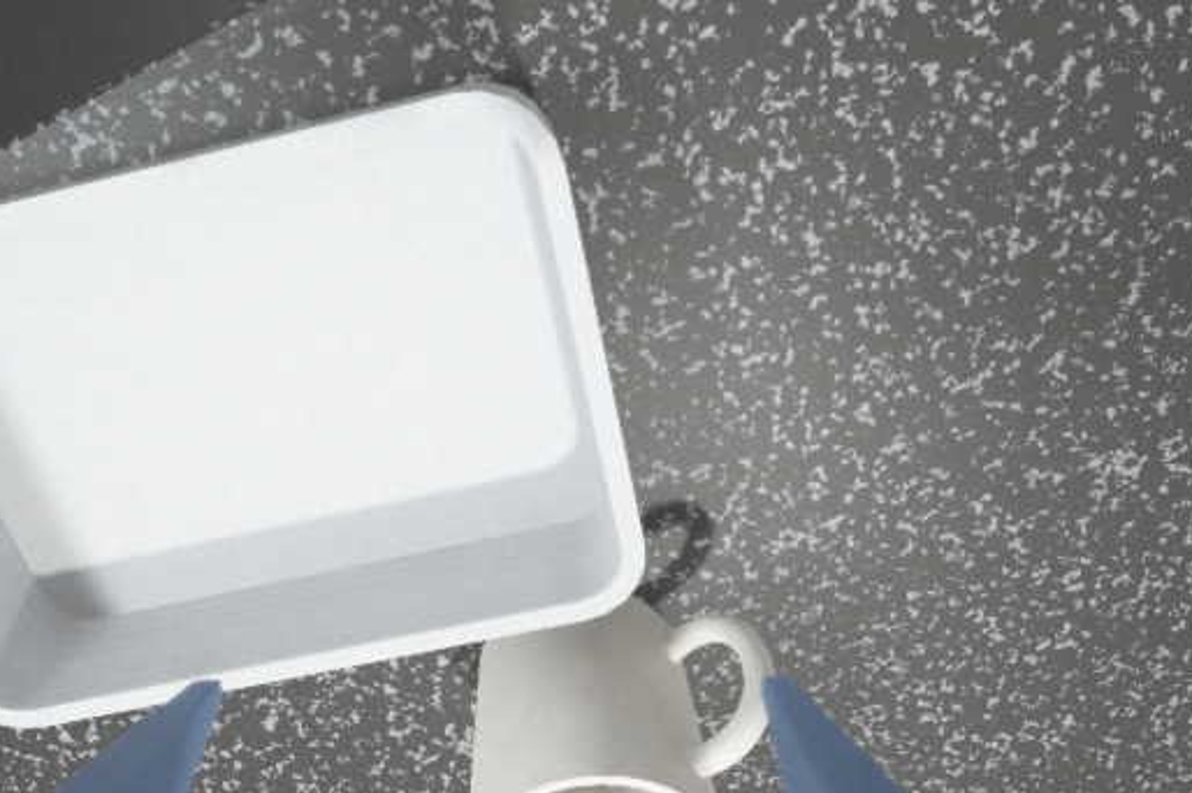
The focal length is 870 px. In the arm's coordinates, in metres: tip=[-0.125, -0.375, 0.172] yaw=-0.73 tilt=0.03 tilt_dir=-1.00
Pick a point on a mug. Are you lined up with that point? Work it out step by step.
Mug: pixel (606, 726)
Going straight down, the gripper lands at: (510, 328)
Error right in the image ≈ 0.029 m
Error up in the image ≈ -0.109 m
Image right, in the arm's axes = (cos(yaw), sin(yaw)) = (cos(-0.73), sin(-0.73)) = (0.745, -0.667)
Image up, in the arm's axes = (-sin(yaw), cos(yaw)) = (0.667, 0.745)
Move = error right · image right + error up · image up = 0.029 · (0.745, -0.667) + (-0.109) · (0.667, 0.745) = (-0.051, -0.101) m
Goal = tip + move = (-0.125, -0.375) + (-0.051, -0.101) = (-0.176, -0.476) m
Length of the move = √((-0.051)² + (-0.101)²) = 0.113 m
Lined up (within 0.02 m)? 0.113 ≥ 0.02, so no
